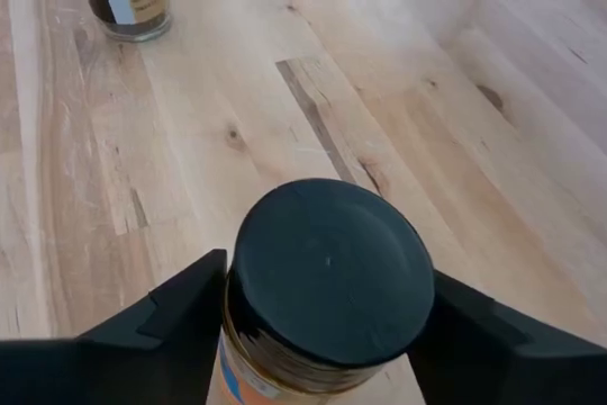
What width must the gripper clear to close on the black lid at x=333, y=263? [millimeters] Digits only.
42
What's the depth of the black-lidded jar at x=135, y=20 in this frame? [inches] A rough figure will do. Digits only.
10
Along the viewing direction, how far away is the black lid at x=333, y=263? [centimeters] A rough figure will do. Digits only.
8
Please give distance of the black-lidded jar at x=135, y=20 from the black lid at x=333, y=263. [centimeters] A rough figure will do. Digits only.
26
